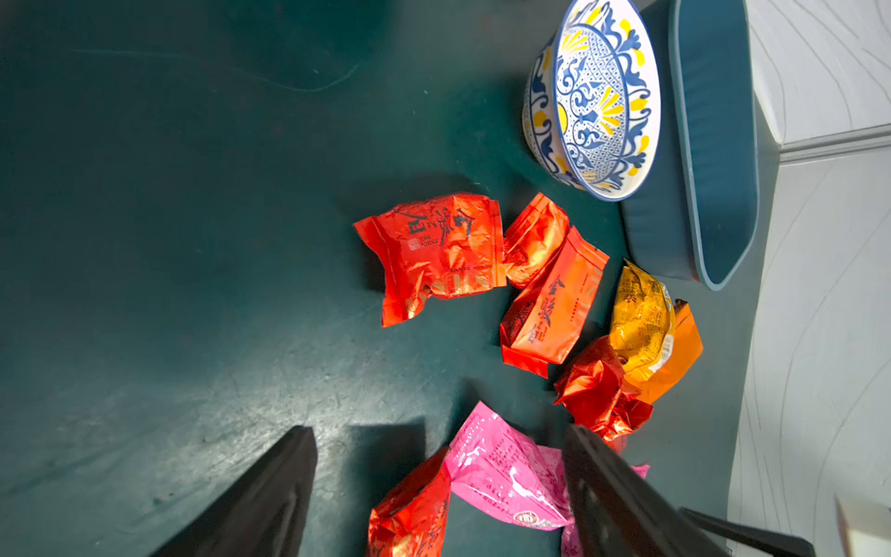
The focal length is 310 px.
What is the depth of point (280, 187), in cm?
14.7
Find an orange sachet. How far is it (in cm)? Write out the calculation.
Position in the image: (437, 242)
Edge pixels: (422, 202), (450, 298)
Size in pixels = √((450 − 422)² + (298 − 202)²) = 100 px
True size ≈ 5.1 cm
Depth = focal length × true size / size in pixels = 310 × 5.1 / 100 = 15.8 cm
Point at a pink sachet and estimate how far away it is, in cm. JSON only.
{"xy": [508, 476], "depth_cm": 20.1}
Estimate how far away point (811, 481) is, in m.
0.507
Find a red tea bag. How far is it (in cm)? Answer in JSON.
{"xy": [406, 523], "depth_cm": 15.2}
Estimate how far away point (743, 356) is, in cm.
54.1
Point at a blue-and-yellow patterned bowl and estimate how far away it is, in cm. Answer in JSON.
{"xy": [592, 109], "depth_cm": 24.4}
